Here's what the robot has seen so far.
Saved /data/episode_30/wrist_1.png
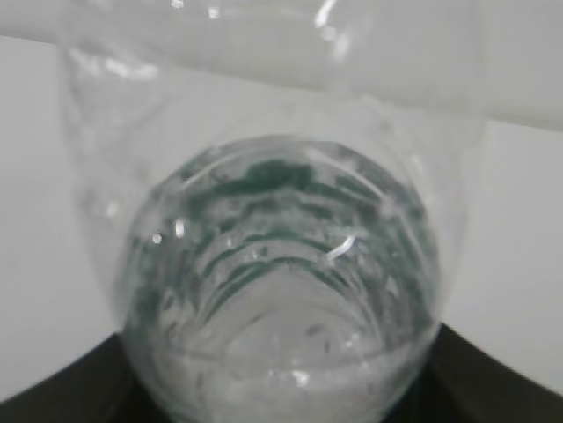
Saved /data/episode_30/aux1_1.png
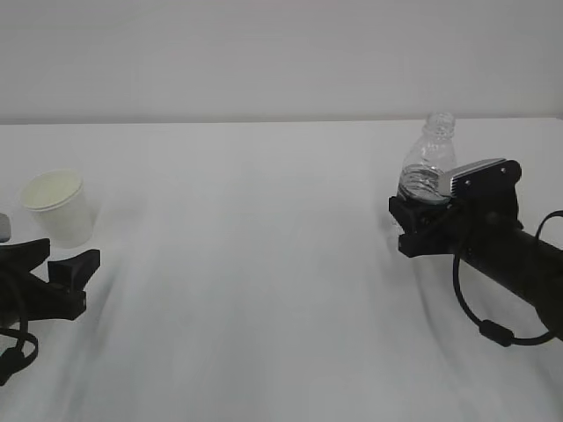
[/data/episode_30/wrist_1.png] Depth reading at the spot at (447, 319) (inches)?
About 7.8 inches
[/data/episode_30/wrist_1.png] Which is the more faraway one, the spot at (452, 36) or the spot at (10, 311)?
The spot at (452, 36)
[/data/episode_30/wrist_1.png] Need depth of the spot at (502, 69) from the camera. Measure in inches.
About 13.8 inches
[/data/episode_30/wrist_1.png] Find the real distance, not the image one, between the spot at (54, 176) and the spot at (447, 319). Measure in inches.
About 10.0 inches
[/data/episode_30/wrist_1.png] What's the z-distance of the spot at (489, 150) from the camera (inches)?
About 12.4 inches
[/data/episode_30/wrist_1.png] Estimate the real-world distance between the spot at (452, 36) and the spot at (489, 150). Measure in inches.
About 3.8 inches
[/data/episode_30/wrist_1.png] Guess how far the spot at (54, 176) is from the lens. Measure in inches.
About 11.4 inches
